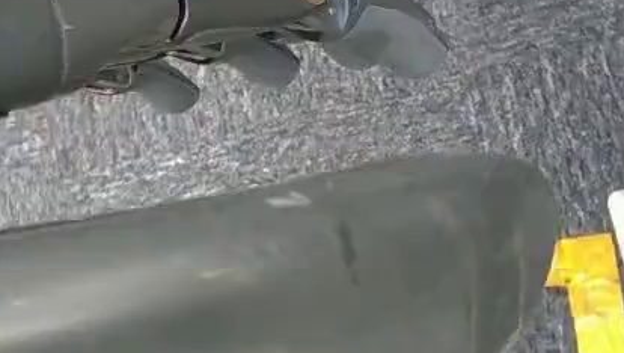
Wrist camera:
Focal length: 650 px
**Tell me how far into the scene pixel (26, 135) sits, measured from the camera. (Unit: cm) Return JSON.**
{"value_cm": 74.9}

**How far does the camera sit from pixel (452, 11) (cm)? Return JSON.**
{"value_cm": 62.8}

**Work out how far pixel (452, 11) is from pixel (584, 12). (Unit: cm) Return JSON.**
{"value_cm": 11.2}

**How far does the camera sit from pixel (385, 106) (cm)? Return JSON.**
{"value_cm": 63.9}

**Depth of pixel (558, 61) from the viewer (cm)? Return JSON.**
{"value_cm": 59.9}

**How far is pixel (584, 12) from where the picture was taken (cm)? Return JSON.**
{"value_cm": 59.7}

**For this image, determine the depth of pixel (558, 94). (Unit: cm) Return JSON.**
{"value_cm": 59.6}

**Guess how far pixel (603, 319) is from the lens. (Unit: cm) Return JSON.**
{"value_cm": 56.8}

